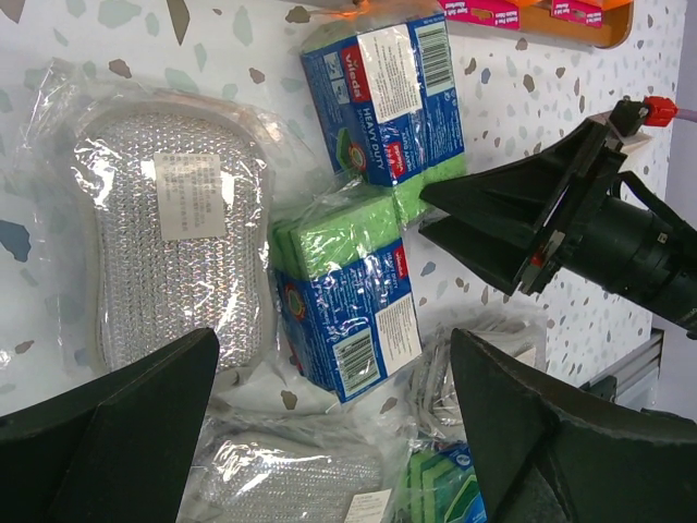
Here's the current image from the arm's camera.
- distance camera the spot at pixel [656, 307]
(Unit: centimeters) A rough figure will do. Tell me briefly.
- The camera is 27 cm from the spot at pixel [656, 307].
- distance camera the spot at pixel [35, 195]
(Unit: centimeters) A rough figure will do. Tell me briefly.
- The camera is 21 cm from the spot at pixel [35, 195].
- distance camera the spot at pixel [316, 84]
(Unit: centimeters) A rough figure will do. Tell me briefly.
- The camera is 28 cm from the spot at pixel [316, 84].
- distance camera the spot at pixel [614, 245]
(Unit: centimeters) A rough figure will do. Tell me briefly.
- The camera is 26 cm from the spot at pixel [614, 245].
